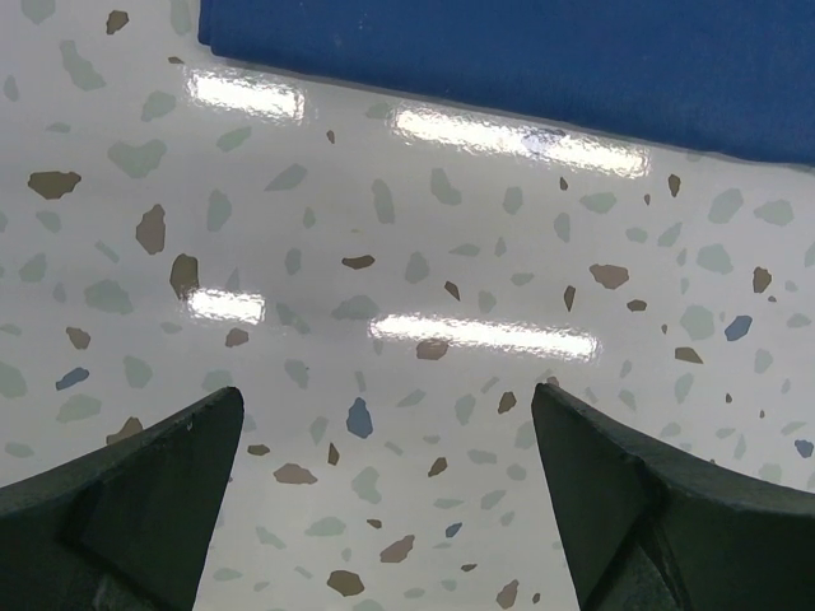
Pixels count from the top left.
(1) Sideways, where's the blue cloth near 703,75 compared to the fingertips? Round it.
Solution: Should be 13 cm right.
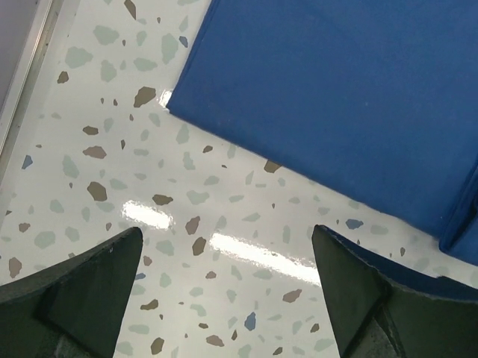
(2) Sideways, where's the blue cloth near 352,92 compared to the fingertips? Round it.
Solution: Should be 12 cm right.
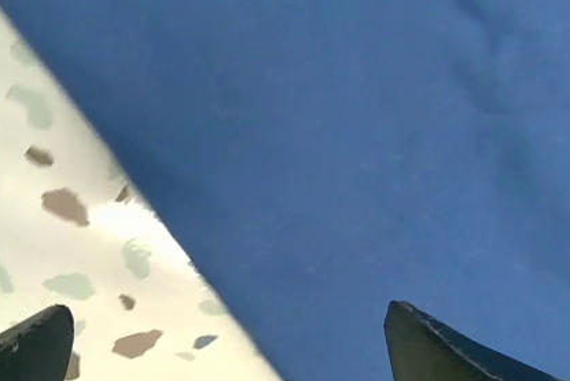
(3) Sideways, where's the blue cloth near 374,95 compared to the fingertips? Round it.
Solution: Should be 6 cm right.
